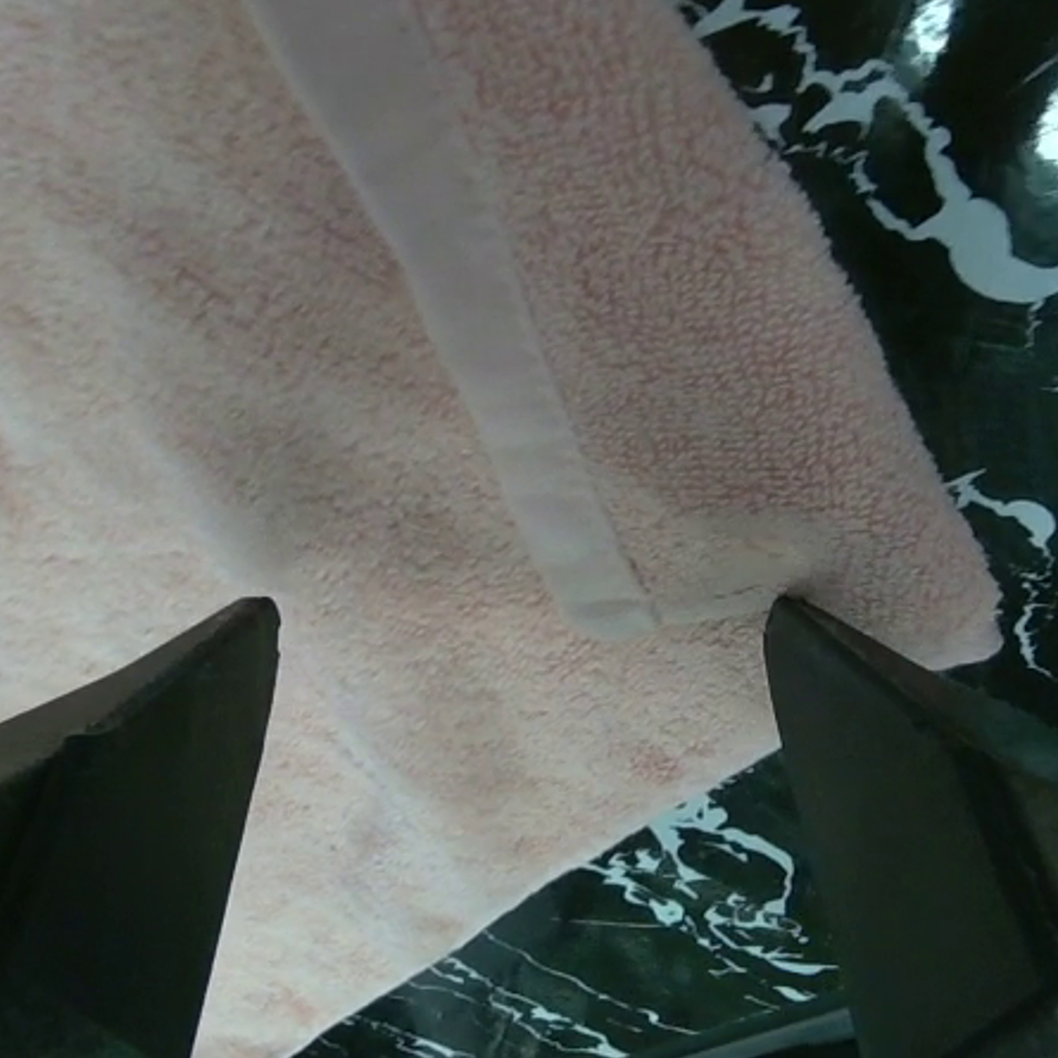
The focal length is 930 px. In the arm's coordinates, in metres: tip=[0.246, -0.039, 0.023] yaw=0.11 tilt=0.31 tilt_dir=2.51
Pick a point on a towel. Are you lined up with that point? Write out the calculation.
Towel: pixel (355, 272)
Spot straight below the gripper: (536, 573)
Gap right in the image: about -0.024 m
Gap up in the image: about 0.053 m
Image right, in the arm's axes = (cos(yaw), sin(yaw)) = (cos(0.11), sin(0.11)) = (0.994, 0.110)
Image up, in the arm's axes = (-sin(yaw), cos(yaw)) = (-0.110, 0.994)
Move = gap right * image right + gap up * image up = -0.024 * (0.994, 0.110) + 0.053 * (-0.110, 0.994) = (-0.030, 0.050) m
Goal = tip + move = (0.246, -0.039) + (-0.030, 0.050) = (0.216, 0.011) m
Length of the move = sqrt((-0.030)^2 + 0.050^2) = 0.058 m
Lined up (within 0.02 m)? 0.058 >= 0.02, so no
